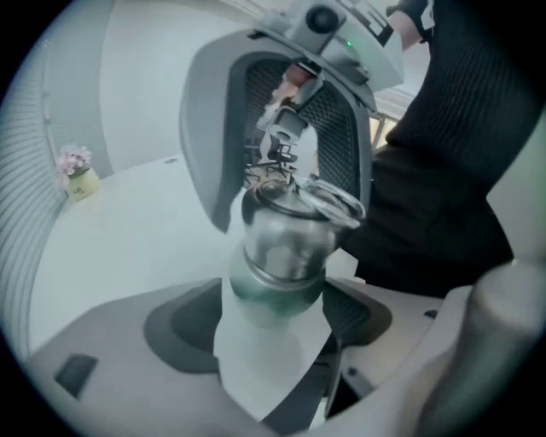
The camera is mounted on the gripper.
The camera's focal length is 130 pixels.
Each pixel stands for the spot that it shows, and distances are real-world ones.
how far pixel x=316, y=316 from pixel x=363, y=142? 7.7 inches
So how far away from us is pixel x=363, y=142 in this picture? 3.1 inches
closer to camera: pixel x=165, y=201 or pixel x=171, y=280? pixel x=171, y=280
